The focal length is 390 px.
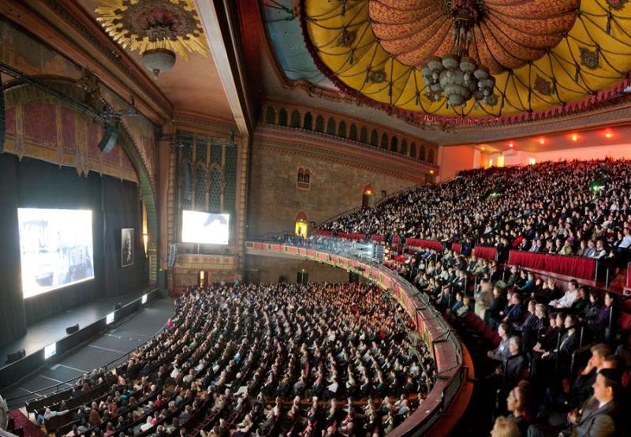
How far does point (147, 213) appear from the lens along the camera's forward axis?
20.2 metres

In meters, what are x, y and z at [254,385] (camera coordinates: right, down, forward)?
(-1.37, 3.73, 8.66)

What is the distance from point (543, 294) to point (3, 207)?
1357 centimetres

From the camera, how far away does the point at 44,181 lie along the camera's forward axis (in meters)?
13.3

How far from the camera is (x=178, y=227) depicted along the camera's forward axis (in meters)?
20.9

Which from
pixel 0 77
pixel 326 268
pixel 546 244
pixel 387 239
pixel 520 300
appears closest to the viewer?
pixel 520 300

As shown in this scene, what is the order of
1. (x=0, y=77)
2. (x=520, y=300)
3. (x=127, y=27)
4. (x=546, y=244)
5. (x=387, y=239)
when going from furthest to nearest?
(x=387, y=239), (x=127, y=27), (x=546, y=244), (x=0, y=77), (x=520, y=300)

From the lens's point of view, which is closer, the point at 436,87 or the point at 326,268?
the point at 436,87

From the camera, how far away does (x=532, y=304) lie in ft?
17.5

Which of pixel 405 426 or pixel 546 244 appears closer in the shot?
pixel 405 426

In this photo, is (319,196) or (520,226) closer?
(520,226)

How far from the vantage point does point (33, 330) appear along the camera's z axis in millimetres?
12336

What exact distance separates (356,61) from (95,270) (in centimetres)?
1399

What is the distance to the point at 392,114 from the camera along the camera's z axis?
18906 millimetres

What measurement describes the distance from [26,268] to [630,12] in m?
19.6

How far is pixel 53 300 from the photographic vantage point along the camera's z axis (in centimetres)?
1390

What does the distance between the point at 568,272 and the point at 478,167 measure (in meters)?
25.7

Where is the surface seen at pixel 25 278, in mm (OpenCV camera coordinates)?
(-9085, 1891, 12125)

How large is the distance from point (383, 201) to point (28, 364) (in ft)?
66.1

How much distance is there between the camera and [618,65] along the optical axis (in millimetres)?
13719

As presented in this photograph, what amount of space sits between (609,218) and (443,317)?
5.70 meters

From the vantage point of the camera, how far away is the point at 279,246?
67.4ft

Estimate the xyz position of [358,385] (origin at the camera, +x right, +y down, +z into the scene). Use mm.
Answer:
(925, 3591, 8328)
